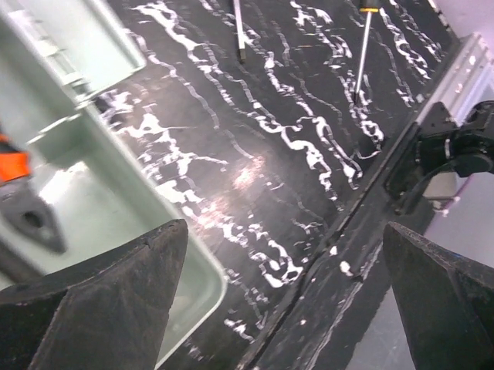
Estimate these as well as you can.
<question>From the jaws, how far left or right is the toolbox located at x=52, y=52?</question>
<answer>14.3 centimeters left, roughly.</answer>
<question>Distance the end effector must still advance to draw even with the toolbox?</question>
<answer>11.3 centimeters forward.</answer>
